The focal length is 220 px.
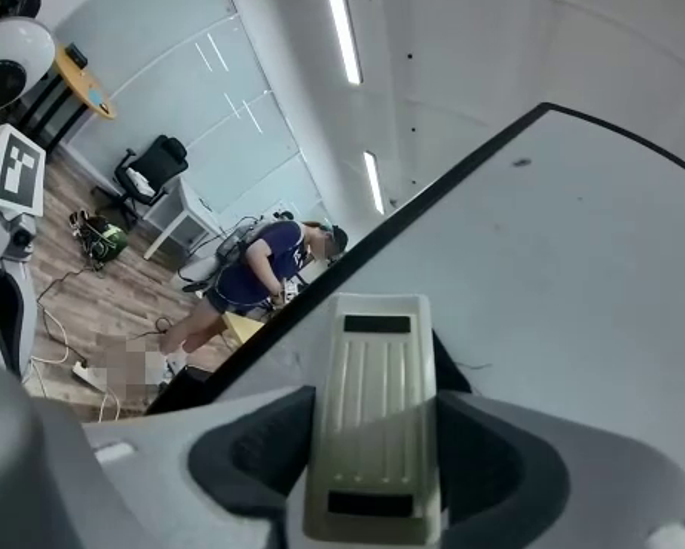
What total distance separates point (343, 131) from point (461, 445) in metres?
4.54

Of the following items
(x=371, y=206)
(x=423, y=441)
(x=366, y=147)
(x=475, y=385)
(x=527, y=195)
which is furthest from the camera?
(x=371, y=206)

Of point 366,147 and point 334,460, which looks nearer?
point 334,460

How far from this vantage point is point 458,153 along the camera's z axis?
265.8 cm

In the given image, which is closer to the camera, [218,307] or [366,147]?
[218,307]

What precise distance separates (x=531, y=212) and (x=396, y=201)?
4799 millimetres

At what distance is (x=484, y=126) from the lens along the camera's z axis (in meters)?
2.07

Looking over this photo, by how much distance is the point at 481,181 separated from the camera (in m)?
0.18

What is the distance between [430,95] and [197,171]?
331.5cm

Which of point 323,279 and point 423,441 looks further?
point 323,279

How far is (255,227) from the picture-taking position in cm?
145.4

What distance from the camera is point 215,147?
9.243ft

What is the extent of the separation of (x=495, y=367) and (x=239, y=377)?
17.6cm

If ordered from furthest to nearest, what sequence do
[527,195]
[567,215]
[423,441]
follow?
[527,195] > [567,215] > [423,441]

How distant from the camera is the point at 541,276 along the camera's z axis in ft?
0.38

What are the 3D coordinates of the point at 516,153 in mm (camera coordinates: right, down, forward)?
(190, -139, 188)

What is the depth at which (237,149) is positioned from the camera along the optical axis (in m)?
3.02

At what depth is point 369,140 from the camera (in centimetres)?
373.8

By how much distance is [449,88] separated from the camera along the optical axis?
6.614 ft

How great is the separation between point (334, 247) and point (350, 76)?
2.04 meters

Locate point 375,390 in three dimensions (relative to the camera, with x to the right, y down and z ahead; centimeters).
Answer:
(1.3, 4.8, 8.6)

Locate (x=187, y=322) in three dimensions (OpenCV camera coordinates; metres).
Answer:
(-1.032, 0.310, 1.351)

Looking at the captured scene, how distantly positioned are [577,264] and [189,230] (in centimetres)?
379.0
